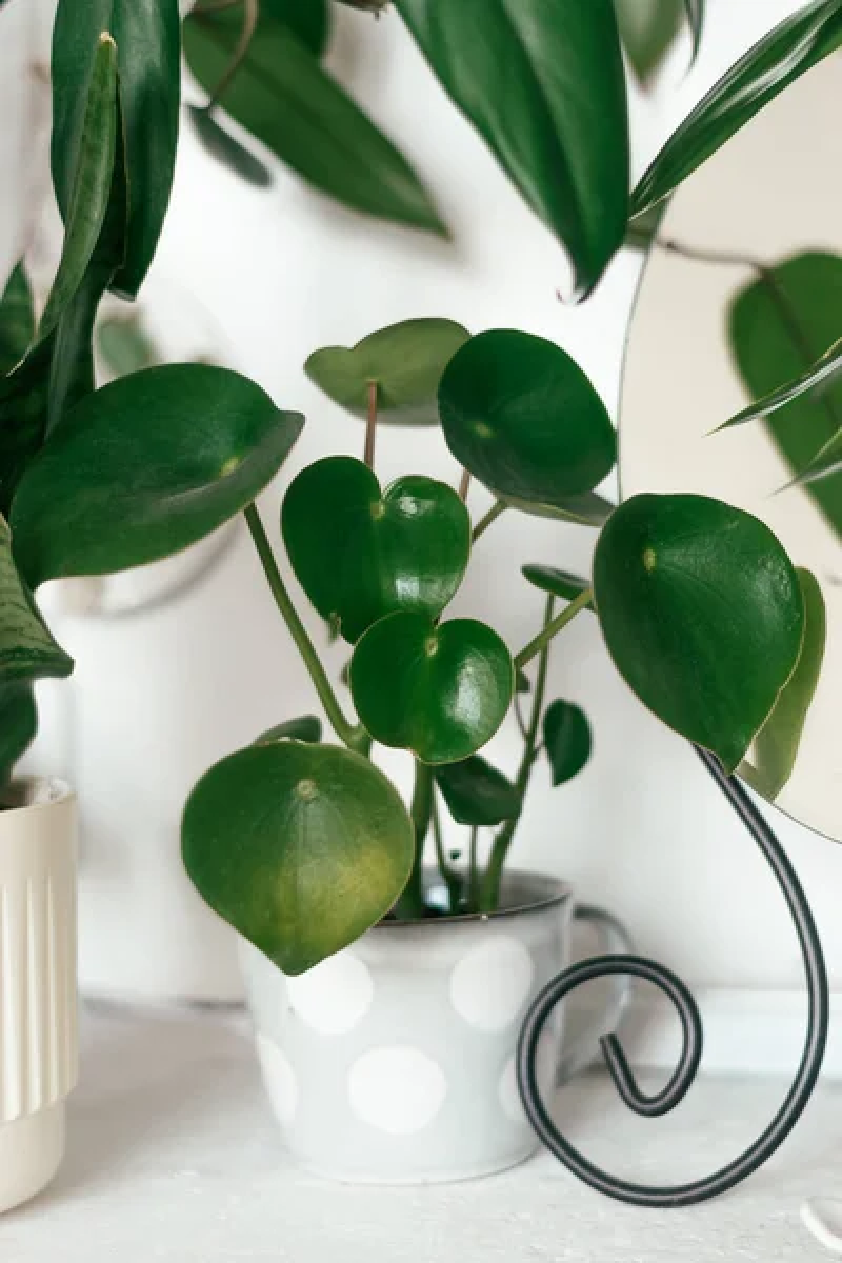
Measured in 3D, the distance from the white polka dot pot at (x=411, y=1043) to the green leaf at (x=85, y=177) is 11 inches.
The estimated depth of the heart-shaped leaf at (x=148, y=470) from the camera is 25 inches.
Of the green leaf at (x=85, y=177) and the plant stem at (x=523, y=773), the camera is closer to the green leaf.
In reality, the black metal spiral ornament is 3 inches wide.
